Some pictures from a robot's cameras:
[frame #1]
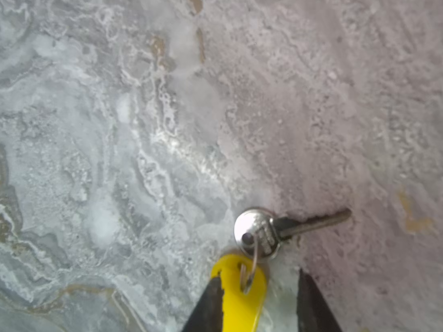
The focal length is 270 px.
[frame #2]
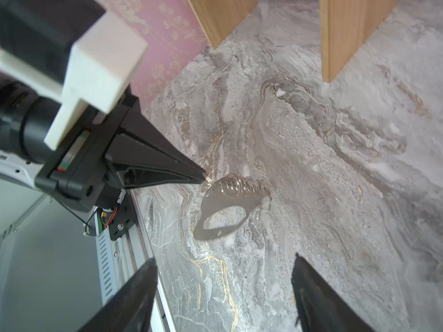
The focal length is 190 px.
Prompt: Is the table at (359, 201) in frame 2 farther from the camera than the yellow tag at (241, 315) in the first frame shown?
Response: yes

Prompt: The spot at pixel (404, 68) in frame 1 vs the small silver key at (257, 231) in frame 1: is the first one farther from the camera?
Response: no

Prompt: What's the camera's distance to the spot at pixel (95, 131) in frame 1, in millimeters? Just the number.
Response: 115

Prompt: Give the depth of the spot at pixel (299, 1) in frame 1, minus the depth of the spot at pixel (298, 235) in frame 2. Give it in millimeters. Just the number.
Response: -184

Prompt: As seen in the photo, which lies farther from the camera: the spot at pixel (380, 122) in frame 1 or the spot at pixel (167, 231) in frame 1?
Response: spot at pixel (167, 231) in frame 1

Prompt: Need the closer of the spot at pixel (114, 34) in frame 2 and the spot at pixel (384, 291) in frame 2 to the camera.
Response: spot at pixel (114, 34) in frame 2

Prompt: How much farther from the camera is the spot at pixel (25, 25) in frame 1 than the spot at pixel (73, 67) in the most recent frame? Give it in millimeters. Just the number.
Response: 35

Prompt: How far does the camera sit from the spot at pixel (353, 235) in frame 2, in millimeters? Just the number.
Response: 232

